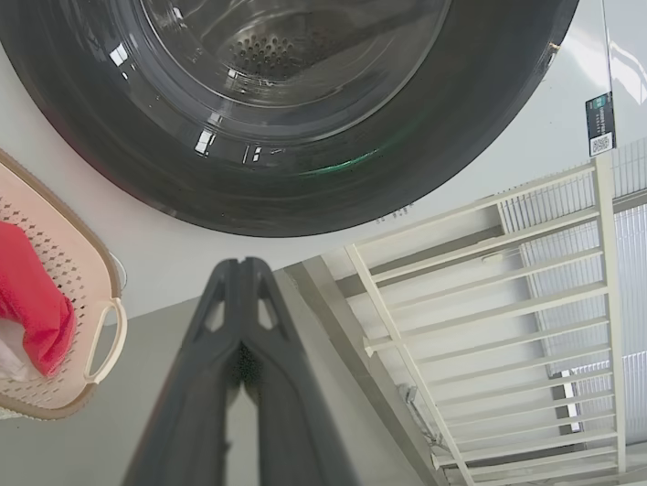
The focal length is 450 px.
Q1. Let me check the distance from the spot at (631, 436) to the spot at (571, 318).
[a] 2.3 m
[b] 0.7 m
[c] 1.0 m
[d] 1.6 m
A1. c

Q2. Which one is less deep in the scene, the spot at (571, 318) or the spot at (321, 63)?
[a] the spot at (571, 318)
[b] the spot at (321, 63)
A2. b

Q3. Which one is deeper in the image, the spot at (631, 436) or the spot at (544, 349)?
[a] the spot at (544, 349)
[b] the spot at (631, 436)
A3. b

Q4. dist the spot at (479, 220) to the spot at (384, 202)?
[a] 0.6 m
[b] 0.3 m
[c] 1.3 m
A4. c

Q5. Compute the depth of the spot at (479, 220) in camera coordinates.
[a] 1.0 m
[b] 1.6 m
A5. b

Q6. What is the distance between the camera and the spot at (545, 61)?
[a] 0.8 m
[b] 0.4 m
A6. b

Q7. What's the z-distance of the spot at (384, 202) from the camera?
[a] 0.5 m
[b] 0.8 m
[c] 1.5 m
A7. a

